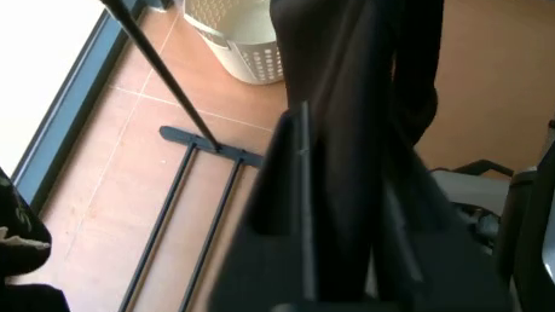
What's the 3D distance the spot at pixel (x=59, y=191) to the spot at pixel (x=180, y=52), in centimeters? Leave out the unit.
62.6
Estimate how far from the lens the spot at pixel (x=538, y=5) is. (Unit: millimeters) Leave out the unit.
1395
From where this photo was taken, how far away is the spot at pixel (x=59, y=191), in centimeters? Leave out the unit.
136.3
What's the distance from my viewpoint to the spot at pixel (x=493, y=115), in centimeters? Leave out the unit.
129.1
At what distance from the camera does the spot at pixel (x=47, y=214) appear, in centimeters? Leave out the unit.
134.3
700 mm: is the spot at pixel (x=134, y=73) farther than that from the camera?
Yes
